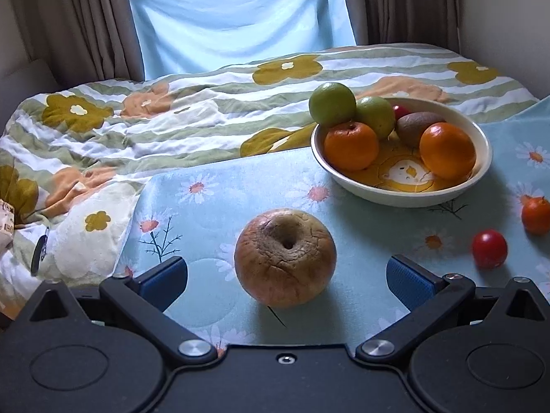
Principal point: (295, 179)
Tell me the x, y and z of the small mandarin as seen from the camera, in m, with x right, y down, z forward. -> (0.228, 0.025, 0.213)
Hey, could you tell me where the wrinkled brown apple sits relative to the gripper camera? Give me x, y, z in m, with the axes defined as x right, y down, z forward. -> (0.000, 0.044, 0.195)
